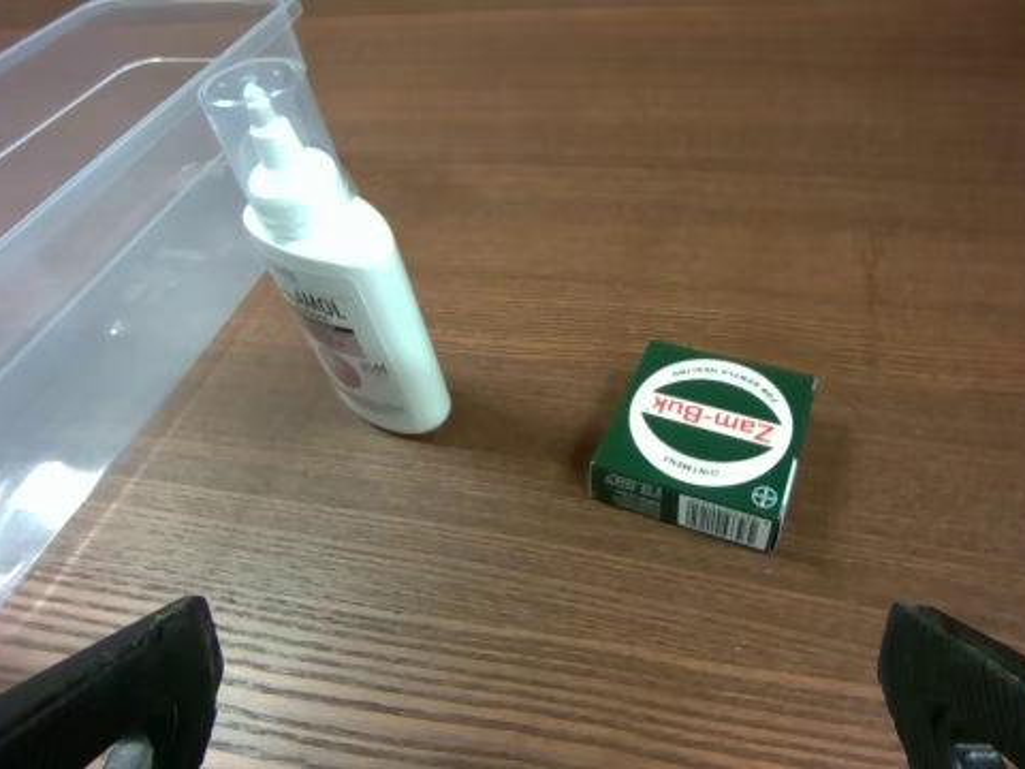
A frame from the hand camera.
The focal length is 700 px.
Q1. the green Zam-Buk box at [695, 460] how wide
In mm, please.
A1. 62mm

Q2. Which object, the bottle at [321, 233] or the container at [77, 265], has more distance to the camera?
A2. The container

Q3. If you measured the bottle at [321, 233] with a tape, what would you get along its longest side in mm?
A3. 139mm

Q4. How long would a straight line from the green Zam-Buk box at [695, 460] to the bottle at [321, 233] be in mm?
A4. 140mm

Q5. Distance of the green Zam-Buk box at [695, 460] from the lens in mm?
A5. 234mm

